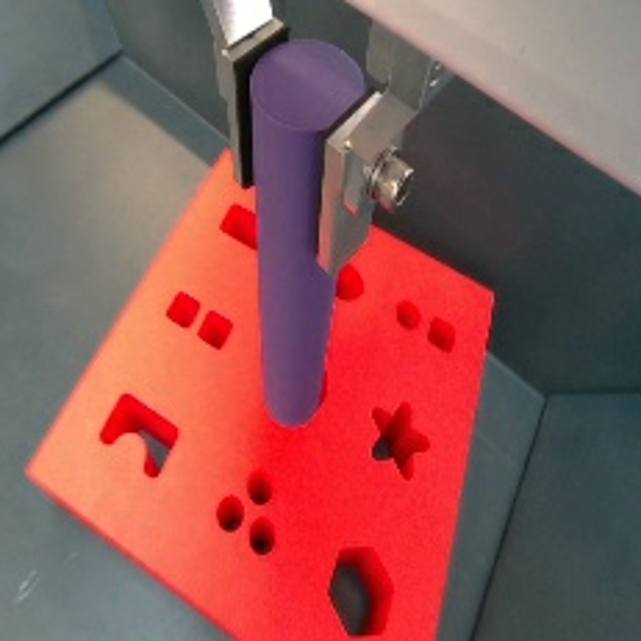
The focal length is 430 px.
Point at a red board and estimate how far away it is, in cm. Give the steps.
Position in the image: (251, 520)
Edges: (116, 324), (456, 518)
Size in pixels = √((456 − 116)² + (518 − 324)²) = 391 px
Physical size ≈ 22.9 cm
Distance from the camera = focal length × physical size ÷ size in pixels = 430 × 22.9 ÷ 391 = 25.2 cm
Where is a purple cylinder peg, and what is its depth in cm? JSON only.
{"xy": [298, 90], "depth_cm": 12.2}
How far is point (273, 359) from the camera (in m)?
0.199
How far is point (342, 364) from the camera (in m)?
0.288
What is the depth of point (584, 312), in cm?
29.9
